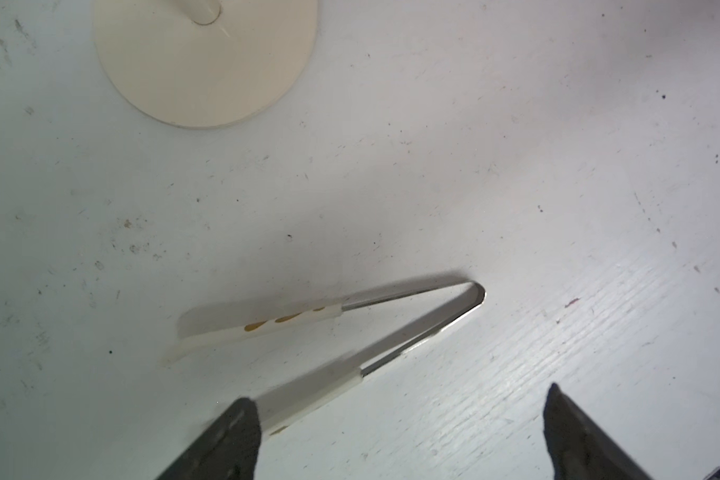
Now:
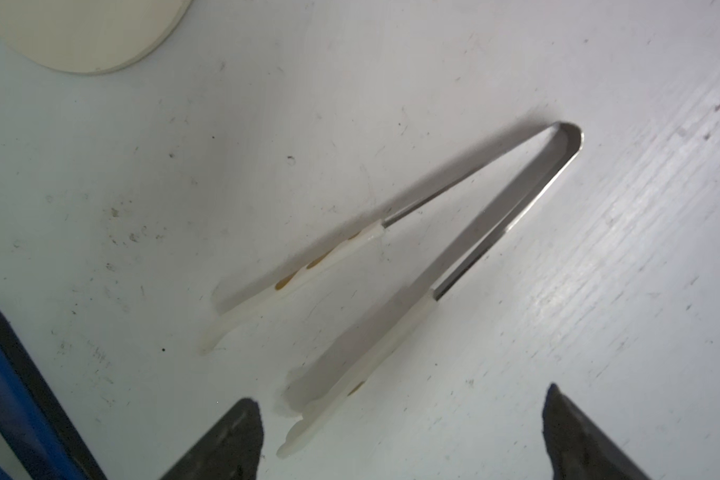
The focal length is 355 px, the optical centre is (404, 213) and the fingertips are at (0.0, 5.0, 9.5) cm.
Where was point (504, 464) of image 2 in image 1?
out of view
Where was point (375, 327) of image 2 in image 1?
[306, 387]
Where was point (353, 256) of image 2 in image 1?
[311, 324]
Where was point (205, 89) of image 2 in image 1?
[247, 166]
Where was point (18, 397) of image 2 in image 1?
out of view
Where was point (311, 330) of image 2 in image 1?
[254, 373]
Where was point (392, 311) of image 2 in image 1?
[324, 376]
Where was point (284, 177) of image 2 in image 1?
[279, 248]
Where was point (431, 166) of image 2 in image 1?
[387, 279]
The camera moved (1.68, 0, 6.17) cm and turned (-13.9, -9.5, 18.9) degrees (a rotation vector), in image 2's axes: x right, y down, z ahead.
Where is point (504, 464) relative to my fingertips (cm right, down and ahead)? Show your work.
Same point in image 1: out of view, so can't triangulate
Estimated depth ≈ 16.6 cm
Right of the camera ≈ 4.7 cm
Down from the camera ≈ 11.0 cm
From the fingertips = (right, down, depth) − fingertips = (4.7, 11.0, 16.6) − (0.0, 5.0, 9.5) = (4.7, 6.0, 7.1) cm
Between the fingers? no
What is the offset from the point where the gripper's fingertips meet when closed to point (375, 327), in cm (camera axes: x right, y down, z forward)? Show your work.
Same point in image 1: (306, 387)
Lens distortion: small, but non-square pixels can throw off triangulation
Estimated depth ≈ 16.5 cm
Right of the camera ≈ -1.3 cm
Down from the camera ≈ 5.0 cm
From the fingertips = (right, down, depth) − fingertips = (-1.3, 5.0, 16.5) − (0.0, 5.0, 9.5) = (-1.3, 0.0, 7.0) cm
Between the fingers? no
